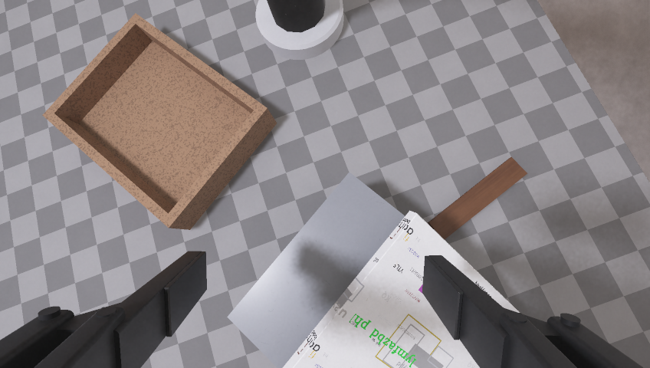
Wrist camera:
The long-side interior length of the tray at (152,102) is 15.9 cm.
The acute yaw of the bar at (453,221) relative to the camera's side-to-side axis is 37°.
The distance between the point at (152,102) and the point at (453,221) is 31.7 cm.
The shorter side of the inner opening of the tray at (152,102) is 11.7 cm.
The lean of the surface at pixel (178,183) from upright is 90°.
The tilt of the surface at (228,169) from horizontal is 90°.
